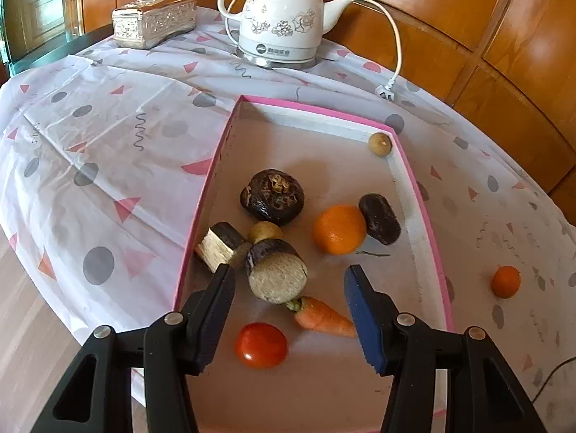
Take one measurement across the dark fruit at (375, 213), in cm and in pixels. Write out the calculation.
Real span ≈ 4.5 cm
Edge pixels: (366, 194), (391, 244)
Span in pixels = √((391 - 366)² + (244 - 194)²) = 56 px
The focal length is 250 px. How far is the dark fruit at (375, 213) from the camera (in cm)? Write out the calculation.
Distance = focal length × real span / span in pixels = 250 × 4.5 / 56 = 20.1 cm
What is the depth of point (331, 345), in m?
0.151
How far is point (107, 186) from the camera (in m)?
0.187
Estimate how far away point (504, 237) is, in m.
0.276
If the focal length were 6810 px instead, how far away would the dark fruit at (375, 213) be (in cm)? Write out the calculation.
Distance = focal length × real span / span in pixels = 6810 × 4.5 / 56 = 547.2 cm
